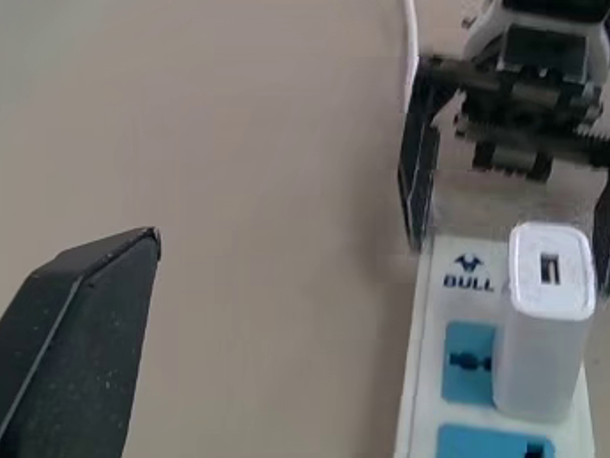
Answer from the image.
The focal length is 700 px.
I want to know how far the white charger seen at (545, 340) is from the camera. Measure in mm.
Approximately 194 mm.
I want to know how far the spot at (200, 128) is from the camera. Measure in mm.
Approximately 388 mm.
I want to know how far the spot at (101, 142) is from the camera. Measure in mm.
Approximately 380 mm.
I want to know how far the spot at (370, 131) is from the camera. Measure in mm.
Approximately 382 mm.
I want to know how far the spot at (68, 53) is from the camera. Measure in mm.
Approximately 463 mm.
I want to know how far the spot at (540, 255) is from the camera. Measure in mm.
Approximately 204 mm.
